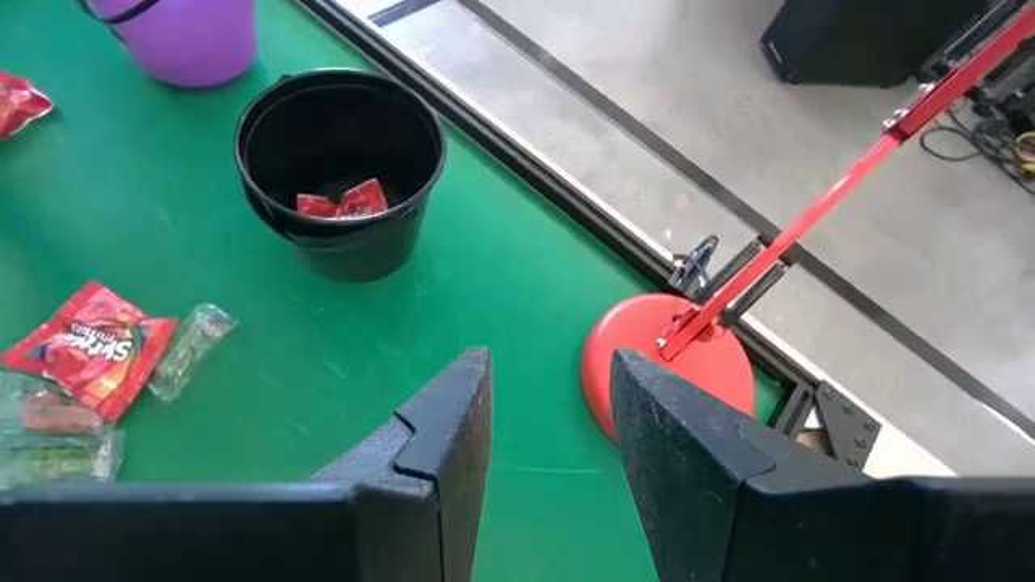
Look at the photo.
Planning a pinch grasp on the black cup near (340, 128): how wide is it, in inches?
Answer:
5.7in
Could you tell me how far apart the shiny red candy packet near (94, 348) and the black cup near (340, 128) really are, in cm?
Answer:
24.6cm
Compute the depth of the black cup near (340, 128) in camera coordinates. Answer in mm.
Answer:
447mm
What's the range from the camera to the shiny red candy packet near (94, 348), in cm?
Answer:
37.3cm
